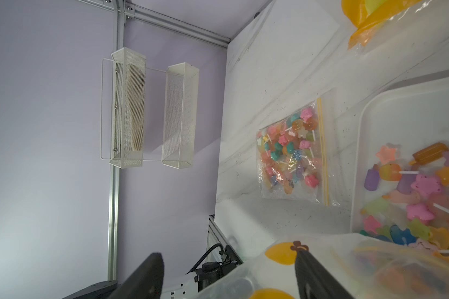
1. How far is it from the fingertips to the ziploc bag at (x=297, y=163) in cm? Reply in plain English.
roughly 31.1 cm
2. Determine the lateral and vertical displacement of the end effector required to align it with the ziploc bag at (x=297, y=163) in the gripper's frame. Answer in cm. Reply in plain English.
The gripper should go 14.2 cm right and 8.6 cm down.
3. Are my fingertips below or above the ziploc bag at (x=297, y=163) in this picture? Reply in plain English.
In the picture, the fingertips are below the ziploc bag at (x=297, y=163).
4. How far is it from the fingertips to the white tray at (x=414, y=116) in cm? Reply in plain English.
roughly 27.3 cm
